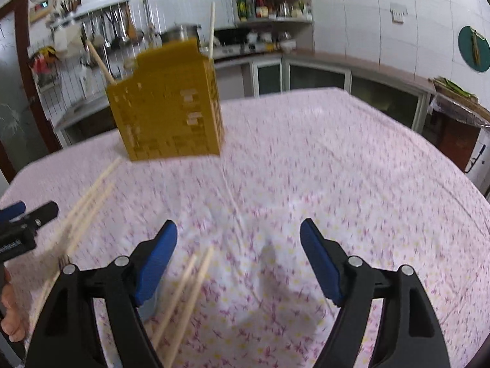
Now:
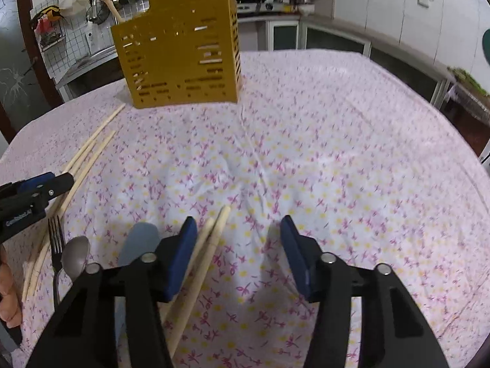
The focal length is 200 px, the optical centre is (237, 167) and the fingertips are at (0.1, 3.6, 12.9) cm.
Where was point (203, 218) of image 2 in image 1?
[192, 257]
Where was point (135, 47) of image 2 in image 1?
[127, 107]
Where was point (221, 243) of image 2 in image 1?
[207, 277]
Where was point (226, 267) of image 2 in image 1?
[212, 295]
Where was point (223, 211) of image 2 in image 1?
[208, 251]
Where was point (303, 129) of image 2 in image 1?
[276, 176]
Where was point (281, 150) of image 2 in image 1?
[256, 197]
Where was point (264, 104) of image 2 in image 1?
[243, 155]
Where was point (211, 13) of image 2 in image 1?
[191, 76]
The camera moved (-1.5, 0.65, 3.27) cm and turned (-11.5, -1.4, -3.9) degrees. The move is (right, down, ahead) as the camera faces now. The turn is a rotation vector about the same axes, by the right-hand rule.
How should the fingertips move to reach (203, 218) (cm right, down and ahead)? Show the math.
In image 1: (192, 257)
Lens distortion: small
Without the rotation = (192, 257) rotated by (11.5, 1.4, 3.9) degrees = (196, 209)
Parallax in y = 209 - 218 = -9 px, too small to triangulate
Estimated depth ≈ 13.5 cm
Right of the camera ≈ -2.4 cm
Down from the camera ≈ 3.6 cm
From the fingertips = (right, down, depth) - fingertips = (-2.4, 3.6, 13.5) - (0.1, 3.6, 12.9) = (-2.5, 0.0, 0.6) cm
Between the fingers? maybe
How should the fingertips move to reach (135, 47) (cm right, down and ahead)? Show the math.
In image 1: (127, 107)
Lens distortion: too large to triangulate
Estimated depth ≈ 18.9 cm
Right of the camera ≈ -12.5 cm
Down from the camera ≈ -14.7 cm
From the fingertips = (right, down, depth) - fingertips = (-12.5, -14.7, 18.9) - (0.1, 3.6, 12.9) = (-12.6, -18.3, 6.0) cm
Between the fingers? no
